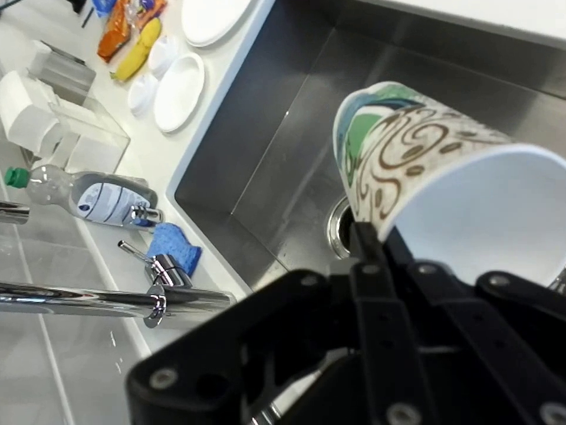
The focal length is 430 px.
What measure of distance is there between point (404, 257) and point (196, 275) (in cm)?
55.9

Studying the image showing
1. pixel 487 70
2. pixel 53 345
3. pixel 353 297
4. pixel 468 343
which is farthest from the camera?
pixel 487 70

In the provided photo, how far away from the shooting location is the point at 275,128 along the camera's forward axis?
0.871 metres

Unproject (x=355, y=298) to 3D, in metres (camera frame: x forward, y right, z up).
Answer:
(0.108, 0.018, -0.022)

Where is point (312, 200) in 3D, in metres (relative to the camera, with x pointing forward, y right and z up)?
(0.775, 0.054, 0.021)

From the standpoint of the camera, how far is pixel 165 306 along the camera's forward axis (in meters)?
0.515

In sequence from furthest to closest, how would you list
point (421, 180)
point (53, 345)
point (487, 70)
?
point (487, 70)
point (53, 345)
point (421, 180)

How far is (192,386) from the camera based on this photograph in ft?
0.275

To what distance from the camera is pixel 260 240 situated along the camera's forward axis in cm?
84.4

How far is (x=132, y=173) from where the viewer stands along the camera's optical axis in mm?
895

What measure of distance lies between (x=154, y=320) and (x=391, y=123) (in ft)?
1.381

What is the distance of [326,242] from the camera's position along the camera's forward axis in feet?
2.414

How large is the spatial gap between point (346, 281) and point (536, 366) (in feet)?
0.190

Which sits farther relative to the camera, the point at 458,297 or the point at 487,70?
the point at 487,70

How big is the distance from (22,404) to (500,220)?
445mm

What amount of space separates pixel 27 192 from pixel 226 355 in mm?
715

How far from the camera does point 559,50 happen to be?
16.19 inches

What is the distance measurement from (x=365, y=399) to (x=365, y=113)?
0.150m

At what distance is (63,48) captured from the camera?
1.392m

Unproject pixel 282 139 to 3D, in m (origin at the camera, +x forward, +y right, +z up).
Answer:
(0.862, 0.000, 0.146)

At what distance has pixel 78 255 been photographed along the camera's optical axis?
0.665 metres

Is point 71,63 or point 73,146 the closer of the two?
point 73,146

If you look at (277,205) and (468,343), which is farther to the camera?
(277,205)
